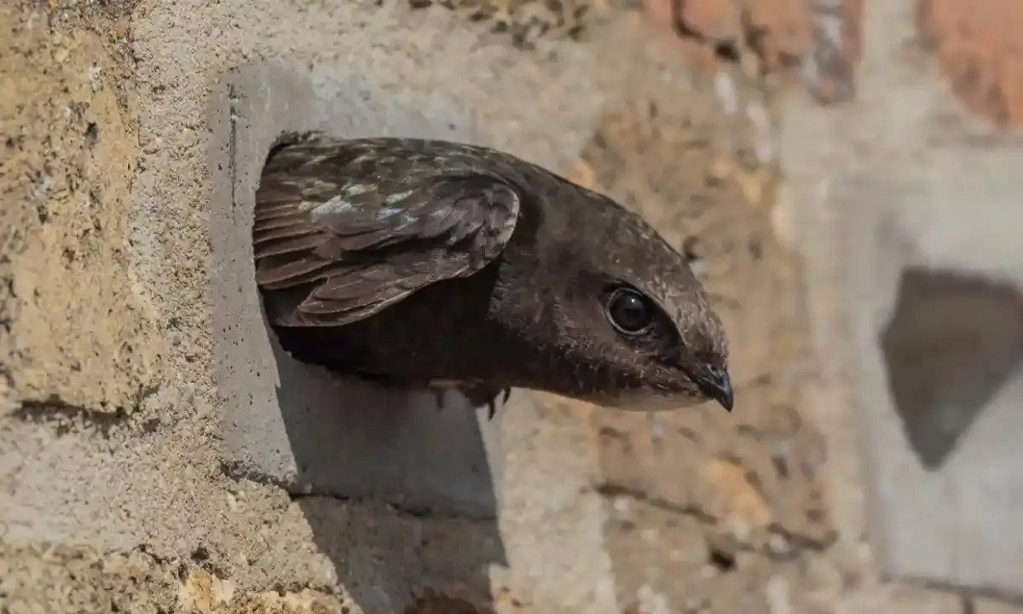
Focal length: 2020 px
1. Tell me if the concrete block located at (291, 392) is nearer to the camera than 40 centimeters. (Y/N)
Y
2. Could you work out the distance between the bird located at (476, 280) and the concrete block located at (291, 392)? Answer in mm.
35 millimeters
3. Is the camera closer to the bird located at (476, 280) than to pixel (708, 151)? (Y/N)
Y
